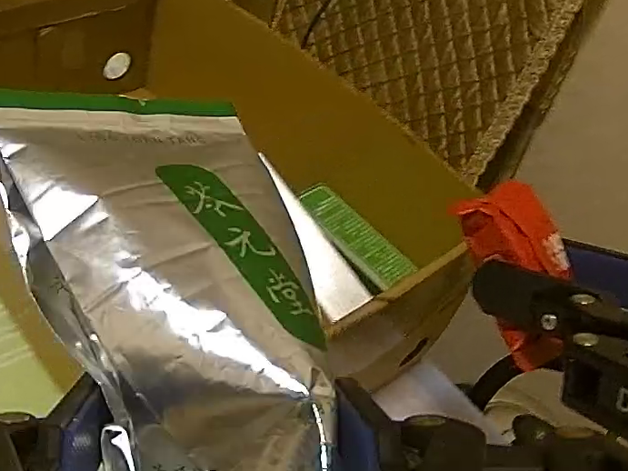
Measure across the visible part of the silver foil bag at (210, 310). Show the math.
Actual size ≈ 5.3 cm
Opposite edges: (72, 350), (308, 283)
Apparent size = √((308 - 72)² + (350 - 283)²) = 245 px
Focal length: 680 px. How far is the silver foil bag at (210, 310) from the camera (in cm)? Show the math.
Depth = focal length · actual size / apparent size = 680 · 5.3 / 245 = 14.7 cm
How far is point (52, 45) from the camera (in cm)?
48.9
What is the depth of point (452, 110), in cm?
81.0
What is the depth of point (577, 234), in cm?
81.4
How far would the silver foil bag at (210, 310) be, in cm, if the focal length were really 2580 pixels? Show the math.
Depth = focal length · actual size / apparent size = 2580 · 5.3 / 245 = 55.8 cm
